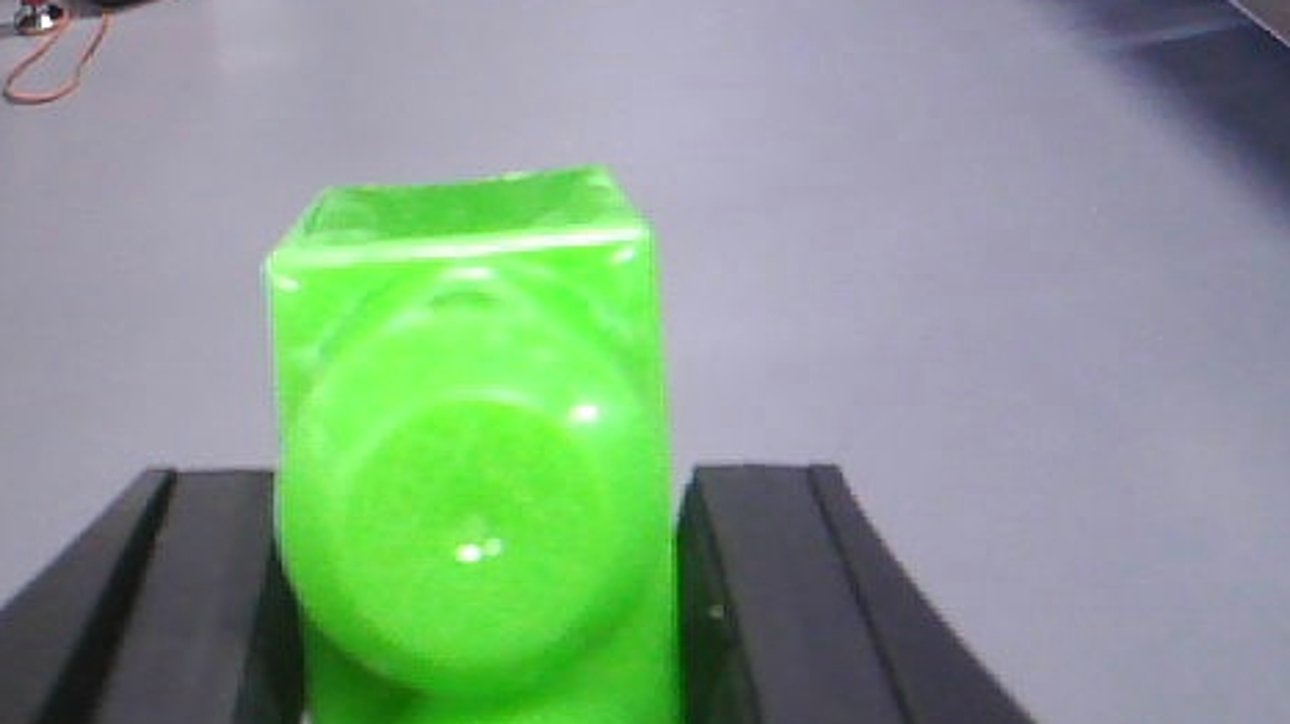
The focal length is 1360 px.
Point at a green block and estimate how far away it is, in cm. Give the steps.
Location: (468, 399)
Edge pixels: (278, 548), (675, 522)
Span in pixels = √((675 - 278)² + (548 - 522)²) = 398 px
Real span ≈ 2.8 cm
Distance from the camera = focal length · real span / span in pixels = 1360 · 2.8 / 398 = 9.6 cm
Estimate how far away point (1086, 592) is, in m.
1.387
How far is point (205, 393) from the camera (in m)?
1.608
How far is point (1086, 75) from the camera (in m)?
2.111
